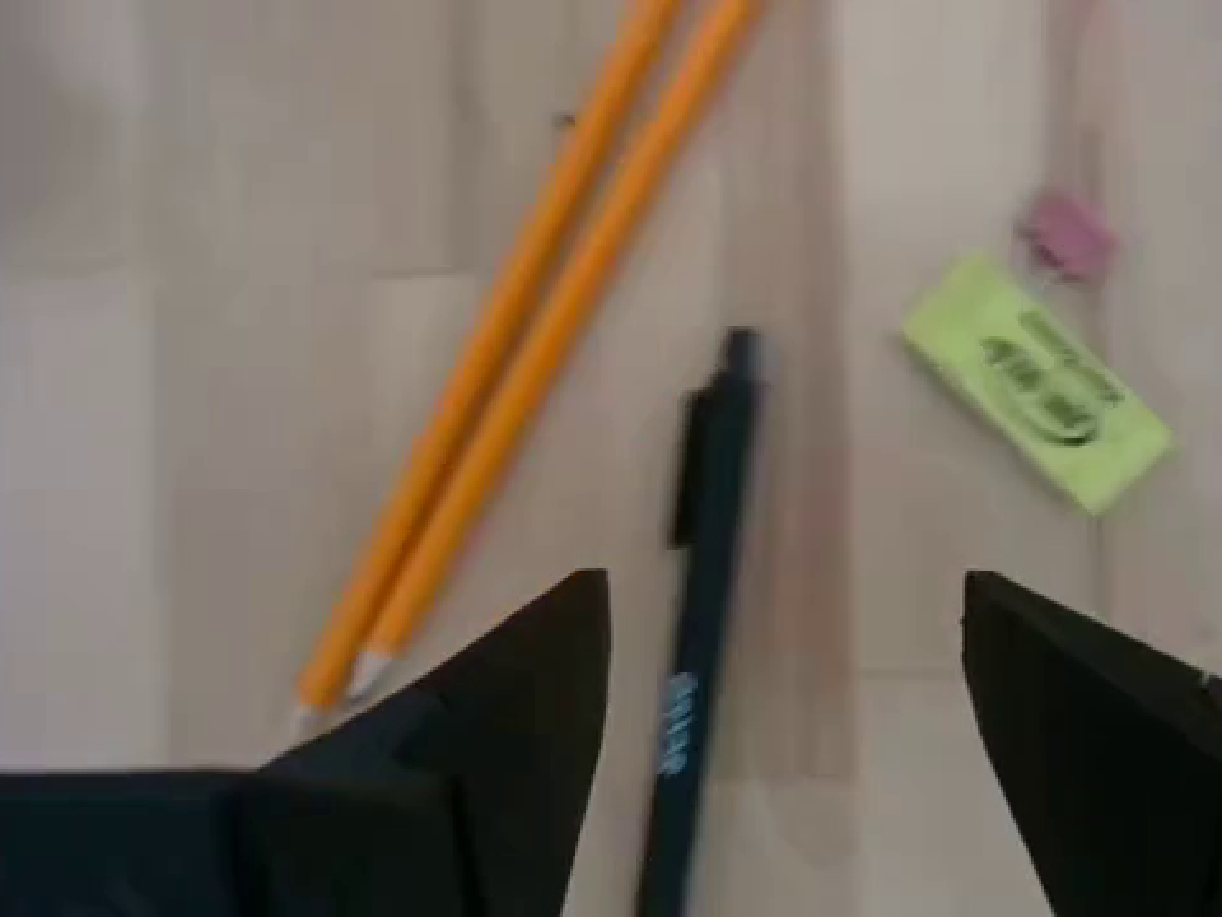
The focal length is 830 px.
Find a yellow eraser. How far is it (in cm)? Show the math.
Pixel: (1006, 357)
Edge pixels: (937, 291), (1135, 479)
Span in pixels = √((1135 − 937)² + (479 − 291)²) = 273 px
Physical span ≈ 5.0 cm
Depth = focal length × physical span ÷ span in pixels = 830 × 5.0 ÷ 273 = 15.2 cm
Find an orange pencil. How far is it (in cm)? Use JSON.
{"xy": [535, 365], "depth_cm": 15.8}
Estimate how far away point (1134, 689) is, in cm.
7.1
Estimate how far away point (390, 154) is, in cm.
16.6
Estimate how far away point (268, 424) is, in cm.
17.0
